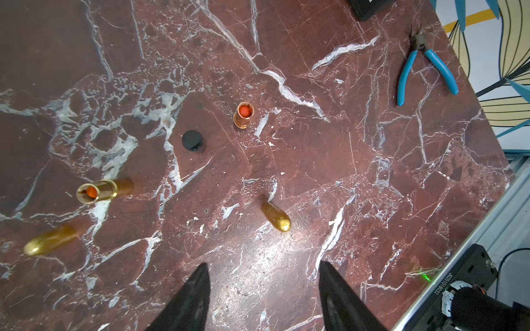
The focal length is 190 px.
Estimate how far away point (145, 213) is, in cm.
21.8
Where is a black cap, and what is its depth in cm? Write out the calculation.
Pixel: (192, 138)
Opposite edges: (182, 140), (203, 140)
Span in pixels = 203 - 182 = 21 px
True span: about 2.0 cm
Distance from the camera = focal length * true span / span in pixels = 190 * 2.0 / 21 = 18.1 cm
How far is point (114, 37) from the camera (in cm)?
21.1
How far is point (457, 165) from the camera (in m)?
0.33
